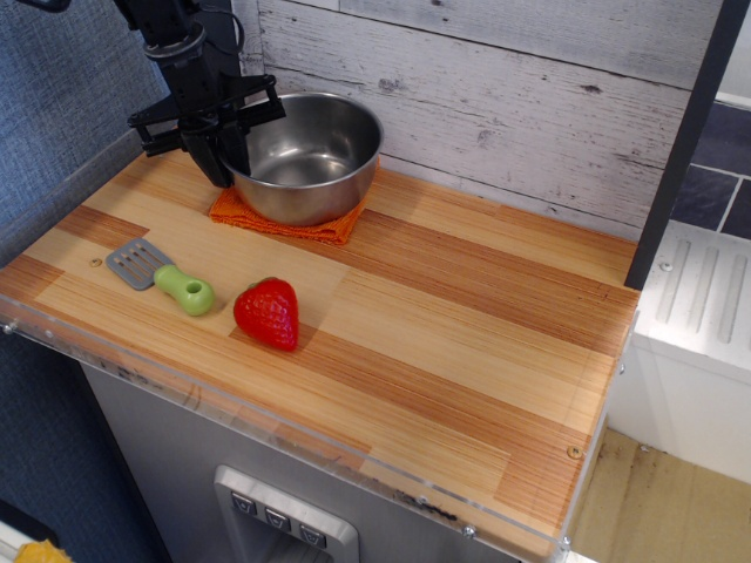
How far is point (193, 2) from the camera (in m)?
0.43
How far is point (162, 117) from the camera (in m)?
0.48
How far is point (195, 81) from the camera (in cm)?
45.9
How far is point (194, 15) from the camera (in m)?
0.44
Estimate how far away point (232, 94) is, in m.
0.48
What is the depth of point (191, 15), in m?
0.44
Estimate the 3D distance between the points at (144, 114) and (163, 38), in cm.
6.5
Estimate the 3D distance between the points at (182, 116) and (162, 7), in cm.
7.4
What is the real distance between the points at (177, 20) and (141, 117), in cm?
8.0
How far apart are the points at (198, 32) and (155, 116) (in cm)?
6.7
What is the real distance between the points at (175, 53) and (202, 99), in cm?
4.0
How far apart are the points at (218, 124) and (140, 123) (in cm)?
5.2
